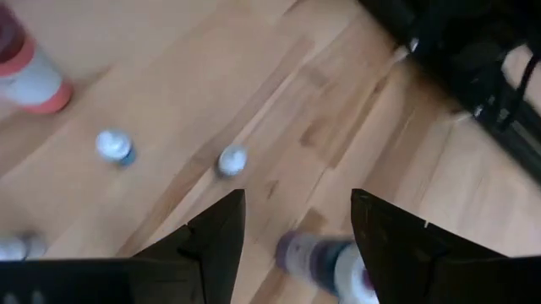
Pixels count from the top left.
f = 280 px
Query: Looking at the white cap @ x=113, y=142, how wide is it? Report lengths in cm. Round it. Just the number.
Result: 2
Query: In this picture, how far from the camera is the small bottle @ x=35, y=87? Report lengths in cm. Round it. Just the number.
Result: 15
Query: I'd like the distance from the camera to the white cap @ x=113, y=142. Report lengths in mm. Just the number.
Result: 154
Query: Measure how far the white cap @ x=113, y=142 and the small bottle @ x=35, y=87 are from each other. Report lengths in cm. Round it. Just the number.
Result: 5
